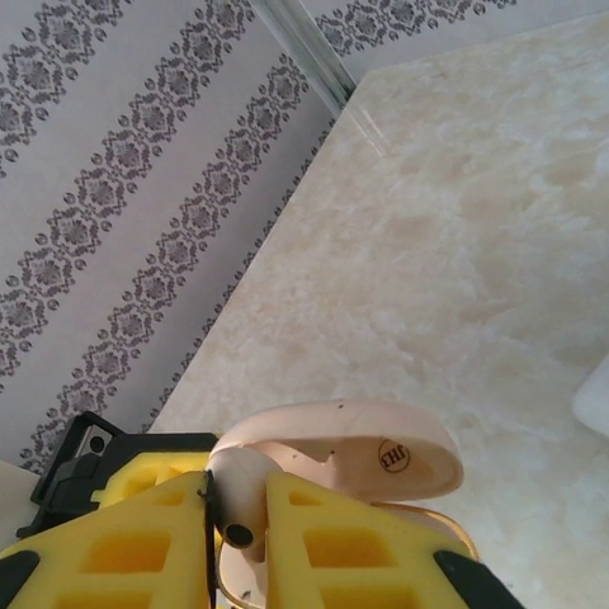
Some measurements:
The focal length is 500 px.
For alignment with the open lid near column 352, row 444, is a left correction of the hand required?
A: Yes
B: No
B
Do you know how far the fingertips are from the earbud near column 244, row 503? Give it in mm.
4 millimeters.
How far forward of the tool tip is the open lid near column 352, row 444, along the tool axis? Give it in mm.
18 millimeters.
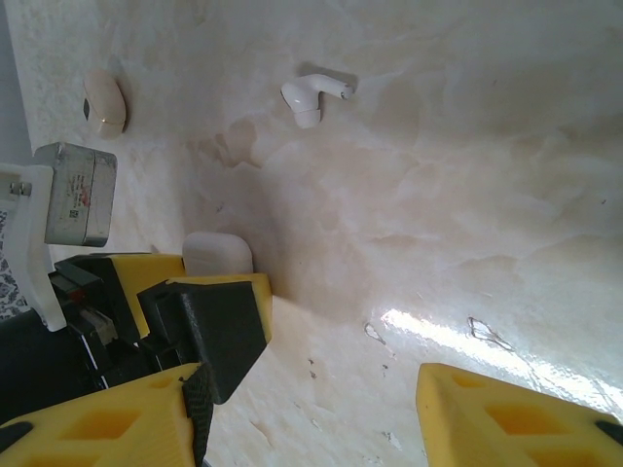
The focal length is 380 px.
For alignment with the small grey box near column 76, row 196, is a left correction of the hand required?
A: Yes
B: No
A
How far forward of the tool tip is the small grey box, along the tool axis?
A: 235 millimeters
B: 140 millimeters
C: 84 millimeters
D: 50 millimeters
C
